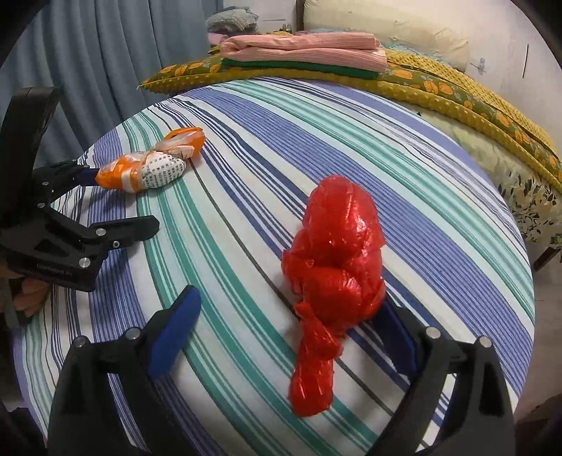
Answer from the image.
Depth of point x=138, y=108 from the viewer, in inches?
41
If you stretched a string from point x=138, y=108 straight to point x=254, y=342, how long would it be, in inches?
62
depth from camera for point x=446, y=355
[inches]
2
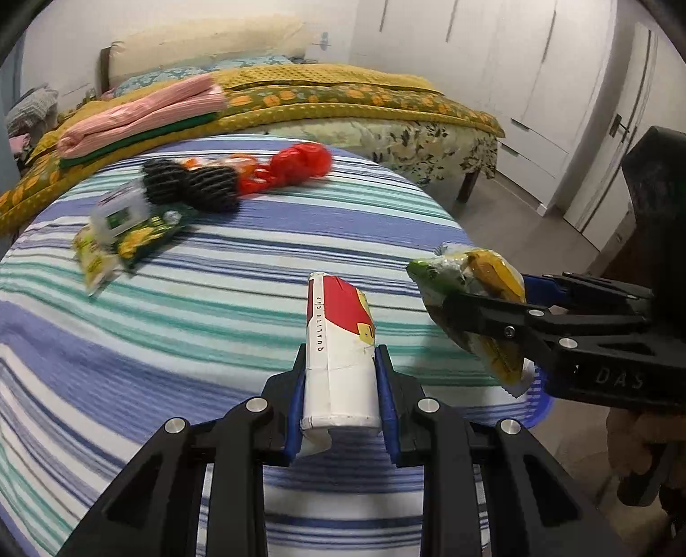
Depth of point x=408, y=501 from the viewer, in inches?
4
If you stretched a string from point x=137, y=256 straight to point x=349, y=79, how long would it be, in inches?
45
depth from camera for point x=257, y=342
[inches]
7
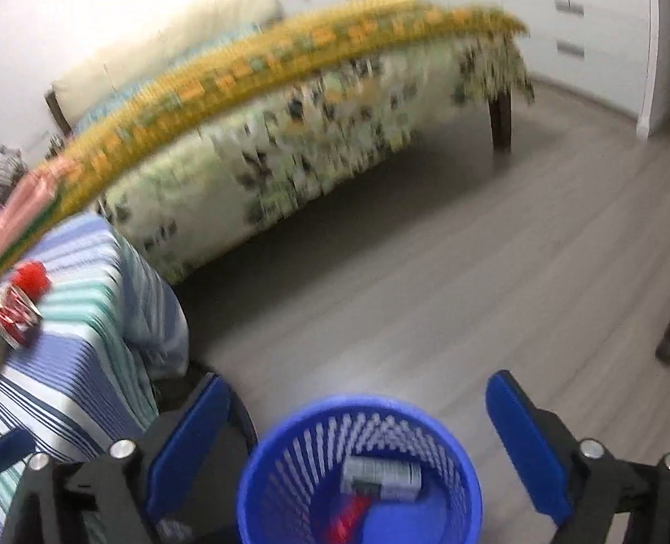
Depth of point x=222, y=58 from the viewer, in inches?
35
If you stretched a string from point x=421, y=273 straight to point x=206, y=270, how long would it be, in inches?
24
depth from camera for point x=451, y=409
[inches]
21
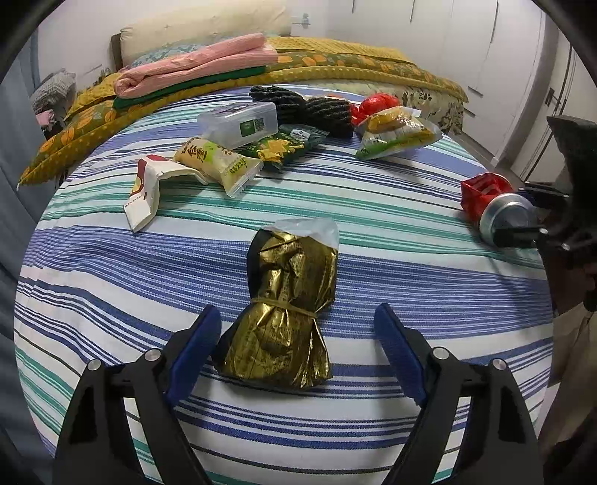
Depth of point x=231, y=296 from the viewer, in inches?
5
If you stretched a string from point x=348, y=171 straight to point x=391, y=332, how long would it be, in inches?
6
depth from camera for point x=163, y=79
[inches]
11
